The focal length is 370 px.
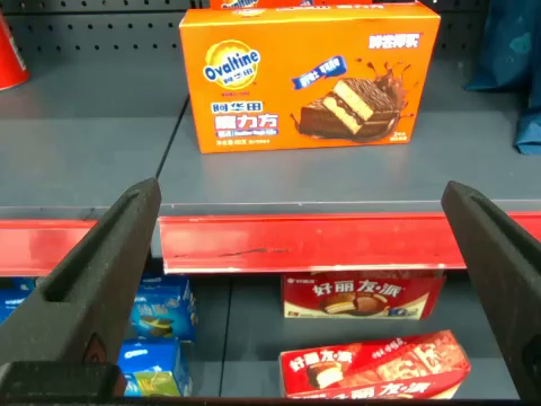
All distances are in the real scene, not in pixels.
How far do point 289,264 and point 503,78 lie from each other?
29.8 cm

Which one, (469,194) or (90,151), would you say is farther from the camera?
(90,151)

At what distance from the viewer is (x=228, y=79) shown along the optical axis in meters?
0.27

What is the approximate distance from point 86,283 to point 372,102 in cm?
25.3

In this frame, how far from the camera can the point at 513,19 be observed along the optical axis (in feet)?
1.13

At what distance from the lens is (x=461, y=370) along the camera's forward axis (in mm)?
470

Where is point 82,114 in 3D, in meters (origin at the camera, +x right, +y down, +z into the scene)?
(-0.187, -0.088, 0.370)

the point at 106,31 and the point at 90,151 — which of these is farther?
the point at 106,31

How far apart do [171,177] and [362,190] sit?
0.14m

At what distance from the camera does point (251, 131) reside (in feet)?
0.97

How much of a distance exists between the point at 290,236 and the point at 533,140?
217 mm

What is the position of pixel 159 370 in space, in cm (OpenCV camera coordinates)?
(-13.9, 21.0, 46.7)

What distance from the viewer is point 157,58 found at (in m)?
0.49

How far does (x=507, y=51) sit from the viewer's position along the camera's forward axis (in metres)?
0.35

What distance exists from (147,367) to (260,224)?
322 mm

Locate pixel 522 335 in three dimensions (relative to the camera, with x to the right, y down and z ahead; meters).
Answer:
(0.057, 0.030, 0.083)

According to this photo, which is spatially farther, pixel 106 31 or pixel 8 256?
pixel 106 31

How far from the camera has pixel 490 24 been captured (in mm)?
377

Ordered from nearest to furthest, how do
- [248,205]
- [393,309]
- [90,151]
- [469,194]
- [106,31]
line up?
[469,194]
[248,205]
[90,151]
[106,31]
[393,309]

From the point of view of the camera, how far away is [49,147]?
32.5 centimetres

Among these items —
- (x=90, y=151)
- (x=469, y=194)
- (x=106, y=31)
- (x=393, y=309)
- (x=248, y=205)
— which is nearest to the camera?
(x=469, y=194)

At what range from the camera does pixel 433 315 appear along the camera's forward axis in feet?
2.13

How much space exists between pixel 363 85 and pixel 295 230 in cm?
12.1
